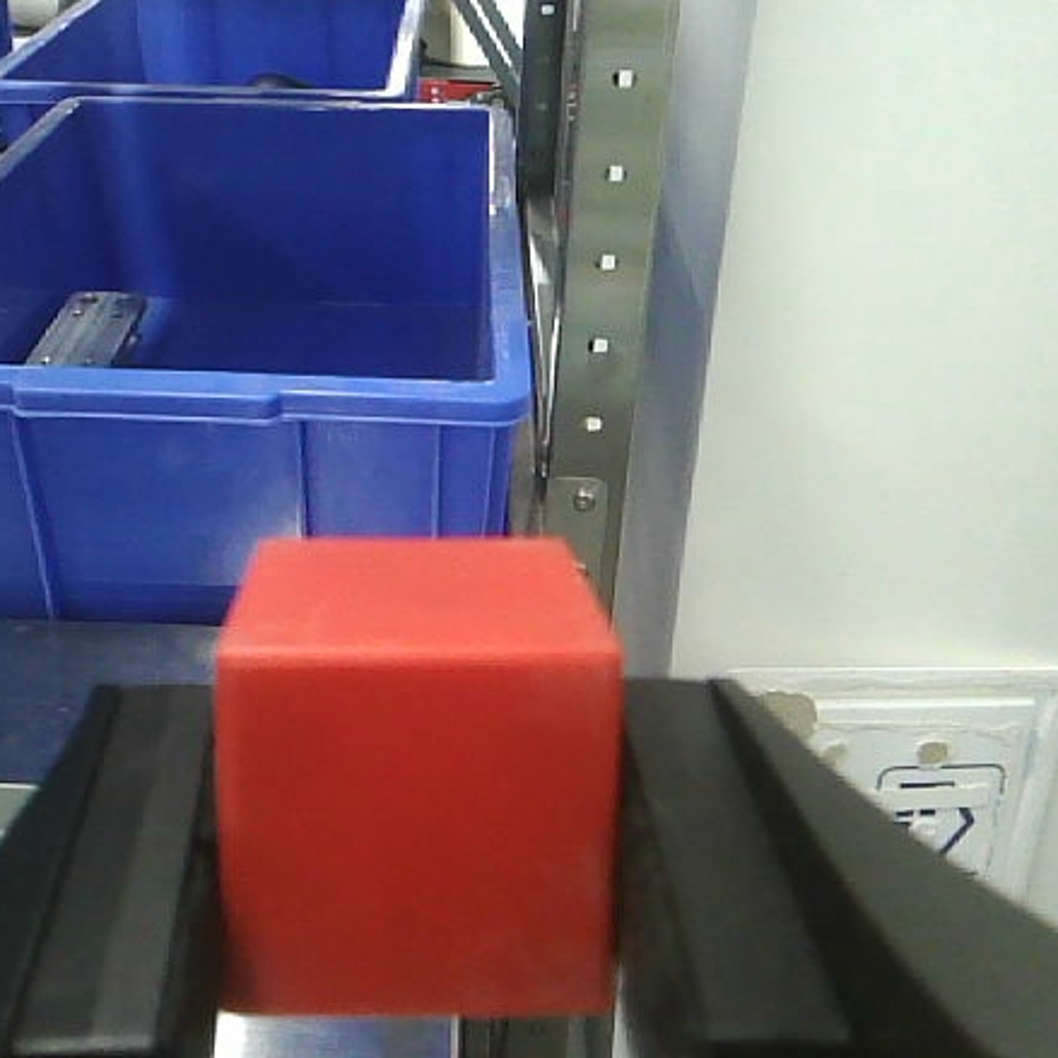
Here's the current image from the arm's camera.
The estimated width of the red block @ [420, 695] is 1.3 inches.
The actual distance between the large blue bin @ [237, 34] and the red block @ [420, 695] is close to 50.9 inches.
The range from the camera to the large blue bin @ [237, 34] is 50.8 inches.
